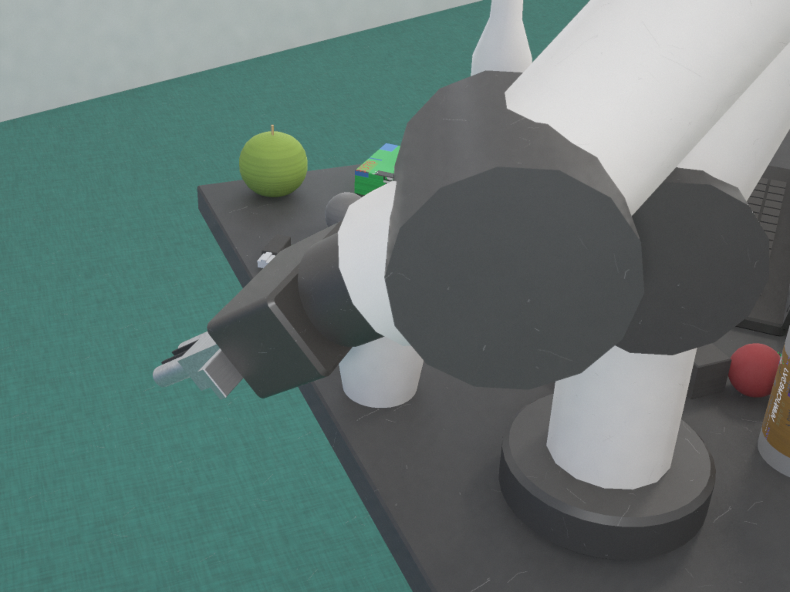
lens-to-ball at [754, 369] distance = 76 cm.
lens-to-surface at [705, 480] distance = 64 cm.
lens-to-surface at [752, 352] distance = 76 cm.
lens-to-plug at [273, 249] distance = 93 cm.
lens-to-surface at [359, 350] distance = 72 cm.
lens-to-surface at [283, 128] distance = 357 cm.
